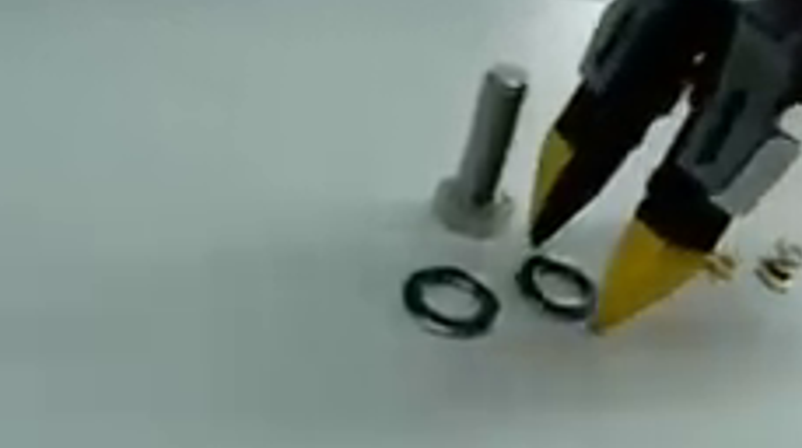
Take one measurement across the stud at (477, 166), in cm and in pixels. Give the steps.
True size ≈ 6.9 cm
Edge pixels: (466, 231), (495, 65)
Size in pixels = √((495 − 466)² + (231 − 65)²) = 169 px
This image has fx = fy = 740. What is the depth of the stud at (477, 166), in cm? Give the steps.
Distance from the camera = focal length × true size / size in pixels = 740 × 6.9 / 169 = 30.2 cm
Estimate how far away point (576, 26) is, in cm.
58.2
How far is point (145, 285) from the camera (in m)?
0.25
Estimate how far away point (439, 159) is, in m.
0.35
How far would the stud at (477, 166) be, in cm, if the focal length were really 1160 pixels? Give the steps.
Distance from the camera = focal length × true size / size in pixels = 1160 × 6.9 / 169 = 47.4 cm
